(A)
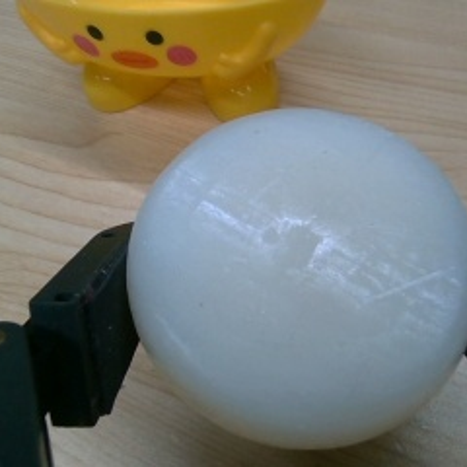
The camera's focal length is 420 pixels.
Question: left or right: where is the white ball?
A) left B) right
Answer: B) right

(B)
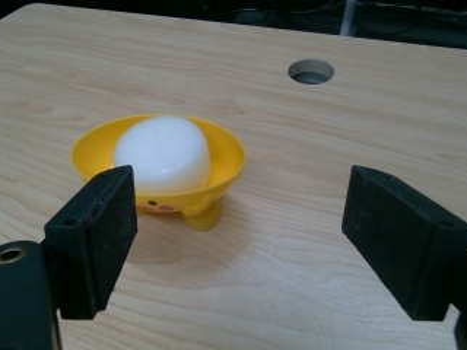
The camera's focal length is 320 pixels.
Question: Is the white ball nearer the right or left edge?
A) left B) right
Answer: A) left

